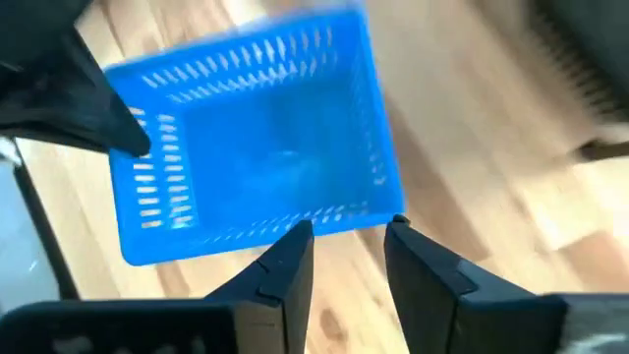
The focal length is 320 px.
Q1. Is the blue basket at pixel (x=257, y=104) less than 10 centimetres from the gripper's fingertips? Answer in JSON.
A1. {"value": false}

